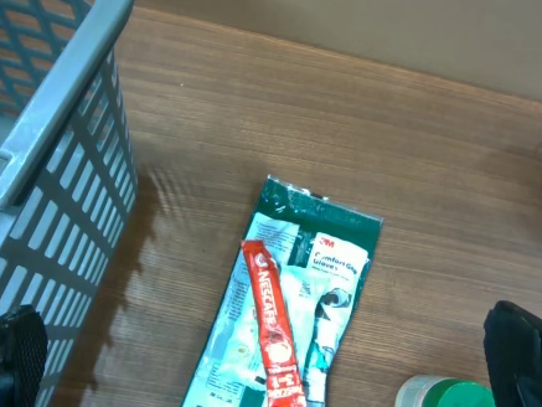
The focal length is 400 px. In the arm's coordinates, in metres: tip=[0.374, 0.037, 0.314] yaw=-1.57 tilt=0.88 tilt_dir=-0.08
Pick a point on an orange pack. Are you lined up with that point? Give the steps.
Orange pack: pixel (283, 381)
Going straight down, the gripper lands at: (241, 353)
Offset right in the image ≈ 0.037 m
Offset up in the image ≈ -0.022 m
Image right, in the arm's axes = (cos(yaw), sin(yaw)) = (cos(-1.57), sin(-1.57)) = (0.001, -1.000)
Image up, in the arm's axes = (-sin(yaw), cos(yaw)) = (1.000, 0.001)
Move = offset right * image right + offset up * image up = 0.037 * (0.001, -1.000) + (-0.022) * (1.000, 0.001) = (-0.022, -0.037) m
New position = tip + move = (0.374, 0.037) + (-0.022, -0.037) = (0.352, 0.000) m
Length of the move = sqrt((-0.022)^2 + (-0.037)^2) = 0.043 m
Lined up (within 0.02 m)? 0.043 >= 0.02, so no
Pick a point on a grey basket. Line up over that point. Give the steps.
Grey basket: pixel (8, 171)
Going straight down, the gripper lands at: (241, 353)
Offset right in the image ≈ -0.100 m
Offset up in the image ≈ 0.060 m
Image right, in the arm's axes = (cos(yaw), sin(yaw)) = (cos(-1.57), sin(-1.57)) = (0.001, -1.000)
Image up, in the arm's axes = (-sin(yaw), cos(yaw)) = (1.000, 0.001)
Move = offset right * image right + offset up * image up = -0.100 * (0.001, -1.000) + 0.060 * (1.000, 0.001) = (0.060, 0.100) m
New position = tip + move = (0.374, 0.037) + (0.060, 0.100) = (0.434, 0.137) m
Length of the move = sqrt(0.060^2 + 0.100^2) = 0.117 m
Lined up before the move (within 0.02 m)? 0.117 >= 0.02, so no
